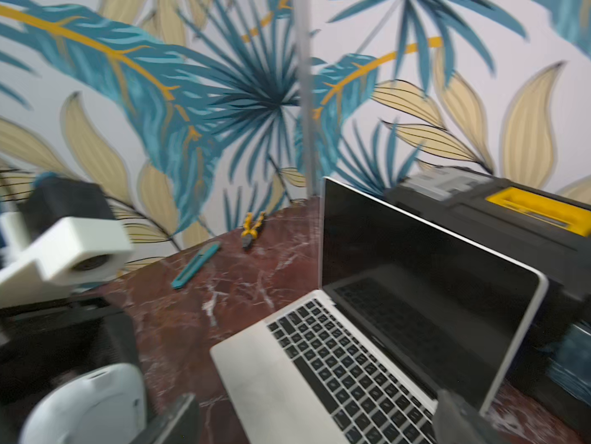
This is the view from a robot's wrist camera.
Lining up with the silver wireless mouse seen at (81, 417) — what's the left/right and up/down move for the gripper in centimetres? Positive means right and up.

-11.4, -4.1

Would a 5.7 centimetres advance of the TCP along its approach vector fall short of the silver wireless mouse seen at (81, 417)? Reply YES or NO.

NO

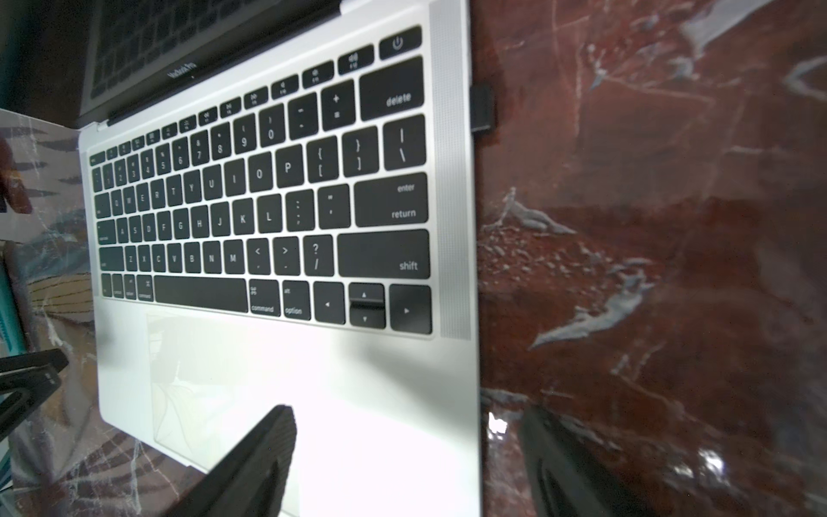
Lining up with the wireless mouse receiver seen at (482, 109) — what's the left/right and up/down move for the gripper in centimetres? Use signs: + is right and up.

+2.3, +8.5

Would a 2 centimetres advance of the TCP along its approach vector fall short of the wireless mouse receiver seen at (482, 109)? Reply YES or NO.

YES

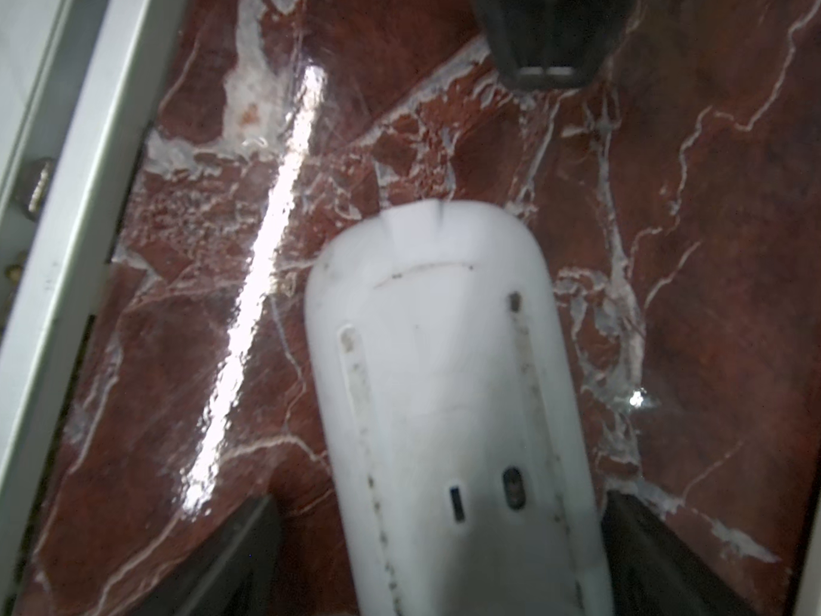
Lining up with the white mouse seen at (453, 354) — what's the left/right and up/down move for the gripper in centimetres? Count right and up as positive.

+0.2, +4.2

